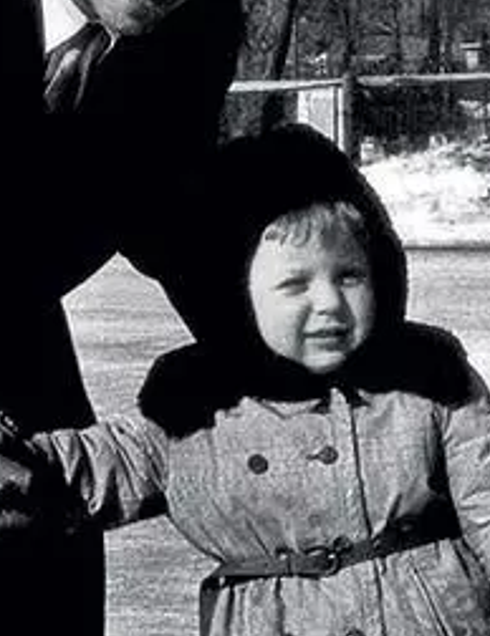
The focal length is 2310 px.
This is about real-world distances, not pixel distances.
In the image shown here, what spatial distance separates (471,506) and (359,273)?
28cm

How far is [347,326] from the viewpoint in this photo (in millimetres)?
2478

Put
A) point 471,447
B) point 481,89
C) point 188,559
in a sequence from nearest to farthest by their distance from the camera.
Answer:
point 471,447 → point 188,559 → point 481,89

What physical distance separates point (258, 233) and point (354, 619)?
0.43m

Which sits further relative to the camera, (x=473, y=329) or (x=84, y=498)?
(x=473, y=329)

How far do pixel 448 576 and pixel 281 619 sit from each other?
186 millimetres

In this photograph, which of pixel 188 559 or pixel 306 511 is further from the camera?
pixel 188 559

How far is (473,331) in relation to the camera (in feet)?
40.8

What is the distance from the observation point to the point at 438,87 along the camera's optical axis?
26.8 metres

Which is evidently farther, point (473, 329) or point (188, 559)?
point (473, 329)

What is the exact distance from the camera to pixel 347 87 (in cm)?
2349

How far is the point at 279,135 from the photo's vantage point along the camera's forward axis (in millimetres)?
2573

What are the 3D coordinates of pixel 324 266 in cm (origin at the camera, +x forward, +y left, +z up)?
(247, -8, 5)

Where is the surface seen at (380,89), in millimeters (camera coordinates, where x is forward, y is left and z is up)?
(26393, -1517, 2564)

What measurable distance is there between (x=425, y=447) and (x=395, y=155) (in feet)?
75.6

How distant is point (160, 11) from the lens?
8.38ft

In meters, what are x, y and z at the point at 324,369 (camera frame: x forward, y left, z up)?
(2.49, -0.09, -0.06)

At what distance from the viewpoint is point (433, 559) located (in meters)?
2.47

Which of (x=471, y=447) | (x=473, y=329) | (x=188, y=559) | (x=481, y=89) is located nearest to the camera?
(x=471, y=447)

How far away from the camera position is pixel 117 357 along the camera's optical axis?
10954 mm

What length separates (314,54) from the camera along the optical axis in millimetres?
46364

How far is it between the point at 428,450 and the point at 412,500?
0.18ft

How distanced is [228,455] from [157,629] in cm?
290
